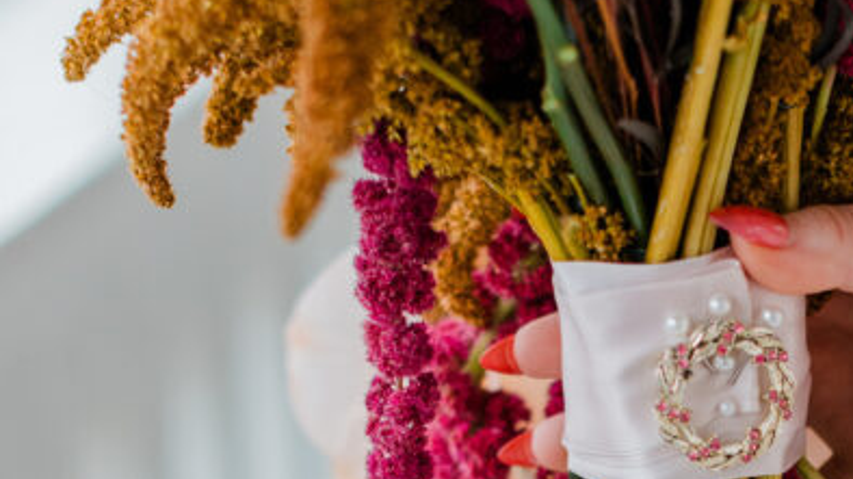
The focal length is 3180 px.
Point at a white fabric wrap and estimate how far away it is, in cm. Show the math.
Location: (631, 380)
Endpoints: (561, 332), (806, 421)
Size in the image = √((806 − 561)² + (421 − 332)²) = 261 px
Actual size ≈ 6.5 cm
Depth = focal length × actual size ÷ size in the image = 3180 × 6.5 ÷ 261 = 79.2 cm
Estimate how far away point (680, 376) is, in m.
0.792
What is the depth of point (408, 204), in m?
0.805
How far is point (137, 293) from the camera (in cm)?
111.1
